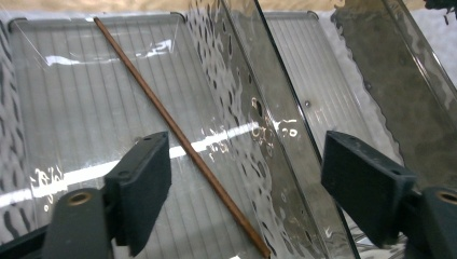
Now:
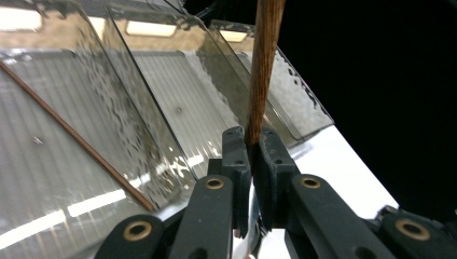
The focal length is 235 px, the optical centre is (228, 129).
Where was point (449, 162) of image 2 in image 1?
out of view
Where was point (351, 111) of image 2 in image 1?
out of view
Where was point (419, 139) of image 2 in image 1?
out of view
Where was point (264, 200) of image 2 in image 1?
on the gripper
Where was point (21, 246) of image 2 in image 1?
out of view
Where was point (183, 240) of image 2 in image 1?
on the gripper
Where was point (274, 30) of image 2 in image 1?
moved
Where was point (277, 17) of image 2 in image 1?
moved
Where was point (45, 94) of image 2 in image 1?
[150, 75]
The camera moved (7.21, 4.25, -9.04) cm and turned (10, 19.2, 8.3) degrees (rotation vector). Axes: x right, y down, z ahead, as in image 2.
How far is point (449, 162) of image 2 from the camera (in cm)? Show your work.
In image 1: out of view, so can't triangulate
Estimated depth ≈ 87.2 cm
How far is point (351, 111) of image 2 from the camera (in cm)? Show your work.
In image 1: out of view, so can't triangulate
Estimated depth ≈ 102.9 cm
